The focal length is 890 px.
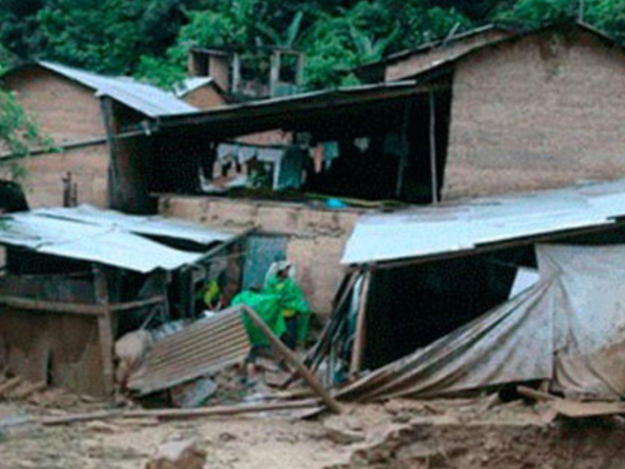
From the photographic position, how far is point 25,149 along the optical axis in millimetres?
11752

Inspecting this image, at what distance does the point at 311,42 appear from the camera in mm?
31627

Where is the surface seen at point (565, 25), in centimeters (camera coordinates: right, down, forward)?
(380, -313, 1324)

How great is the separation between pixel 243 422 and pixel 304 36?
962 inches

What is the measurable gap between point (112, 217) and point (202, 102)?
13.2m

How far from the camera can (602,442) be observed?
31.7ft

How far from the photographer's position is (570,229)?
31.4ft

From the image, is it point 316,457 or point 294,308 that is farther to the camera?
point 294,308

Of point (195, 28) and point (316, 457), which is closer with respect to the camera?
point (316, 457)

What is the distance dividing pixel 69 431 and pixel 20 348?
245 cm

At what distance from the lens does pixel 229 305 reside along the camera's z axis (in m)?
13.7

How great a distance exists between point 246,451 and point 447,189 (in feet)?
21.2

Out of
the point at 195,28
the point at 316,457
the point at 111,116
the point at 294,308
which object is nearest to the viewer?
the point at 316,457

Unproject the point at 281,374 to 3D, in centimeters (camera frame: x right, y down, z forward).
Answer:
(-41, 186, 1184)

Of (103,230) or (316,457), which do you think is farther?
(103,230)

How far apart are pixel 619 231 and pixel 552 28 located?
4039mm

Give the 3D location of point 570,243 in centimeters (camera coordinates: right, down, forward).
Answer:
(300, 11, 1029)

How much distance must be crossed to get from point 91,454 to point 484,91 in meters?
8.24

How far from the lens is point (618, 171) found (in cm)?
1358

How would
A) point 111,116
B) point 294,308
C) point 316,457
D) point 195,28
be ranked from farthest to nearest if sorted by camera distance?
point 195,28 → point 111,116 → point 294,308 → point 316,457

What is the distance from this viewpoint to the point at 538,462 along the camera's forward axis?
957 centimetres

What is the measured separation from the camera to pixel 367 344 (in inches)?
457

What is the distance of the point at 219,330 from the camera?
34.4 ft
